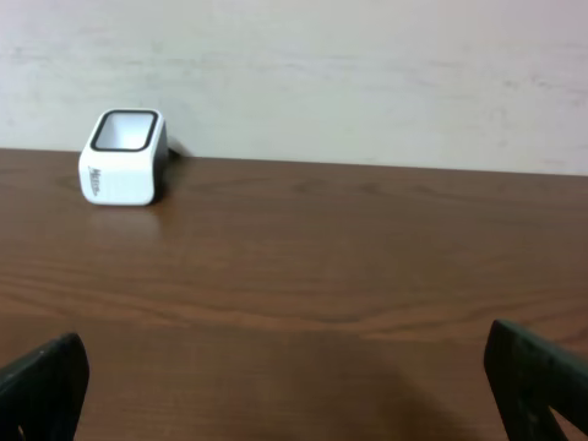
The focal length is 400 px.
Input: Does pixel (459, 43) lie beyond 30cm of the camera? Yes or no?
Output: Yes.
Input: Pixel (98, 72) is how far from the camera (centimeters)?
Output: 55.3
Input: Under 20cm from the camera, pixel (87, 299)? Yes or no?
Output: No.
Input: distance pixel (335, 102) and pixel (87, 299)
Give it in centimeters.
Output: 40.7
Input: Is the gap between the camera and pixel (335, 102) smaller than 100cm? Yes or no?
Output: Yes.
